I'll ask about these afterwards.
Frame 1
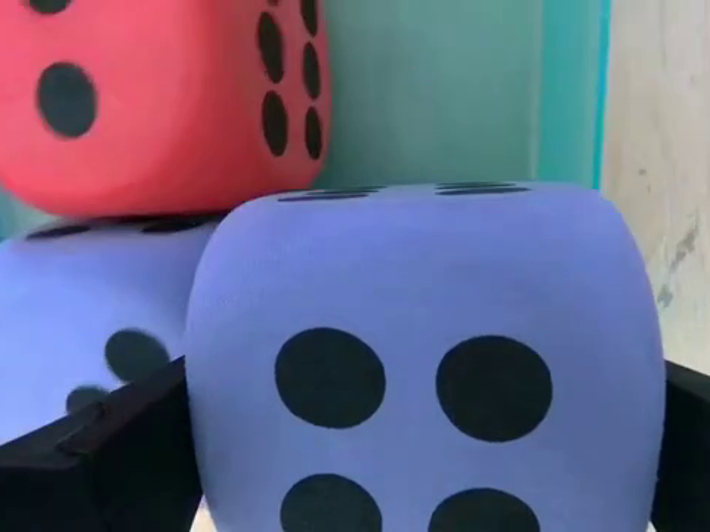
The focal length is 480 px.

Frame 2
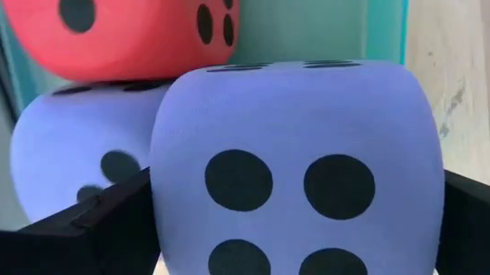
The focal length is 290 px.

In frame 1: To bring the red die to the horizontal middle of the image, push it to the right.
